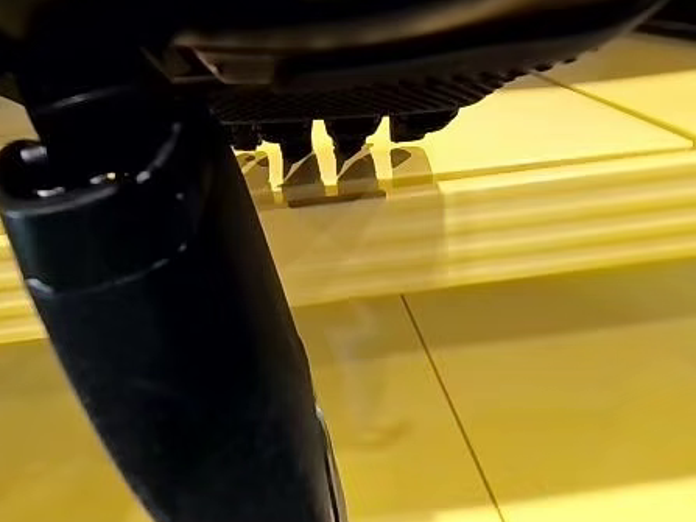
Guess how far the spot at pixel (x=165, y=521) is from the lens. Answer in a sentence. The spot at pixel (x=165, y=521) sits about 3.1 in away.
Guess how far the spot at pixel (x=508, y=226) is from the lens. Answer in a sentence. The spot at pixel (x=508, y=226) sits about 7.3 in away.
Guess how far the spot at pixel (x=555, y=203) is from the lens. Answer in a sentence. The spot at pixel (x=555, y=203) sits about 7.2 in away.
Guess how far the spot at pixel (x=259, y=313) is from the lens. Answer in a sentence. The spot at pixel (x=259, y=313) sits about 2.9 in away.
